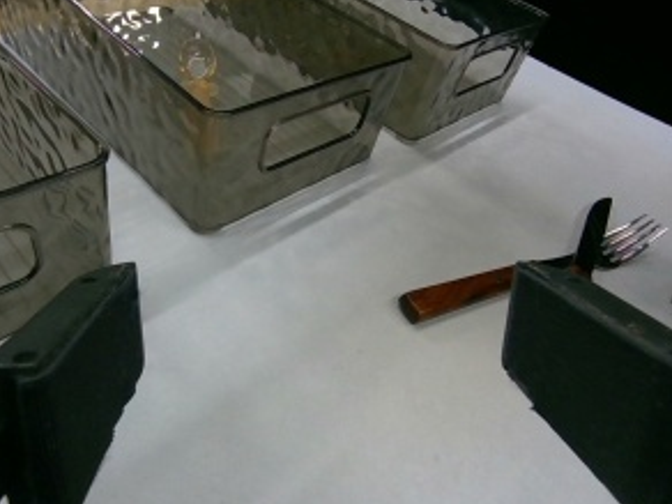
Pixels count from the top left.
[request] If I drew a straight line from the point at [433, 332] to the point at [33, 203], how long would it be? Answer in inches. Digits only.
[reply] 7.5
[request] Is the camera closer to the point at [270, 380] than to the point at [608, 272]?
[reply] Yes
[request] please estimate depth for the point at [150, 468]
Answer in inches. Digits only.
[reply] 7.0
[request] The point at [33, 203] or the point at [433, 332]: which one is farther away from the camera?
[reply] point at [433, 332]
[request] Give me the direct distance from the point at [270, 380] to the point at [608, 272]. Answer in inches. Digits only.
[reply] 9.3
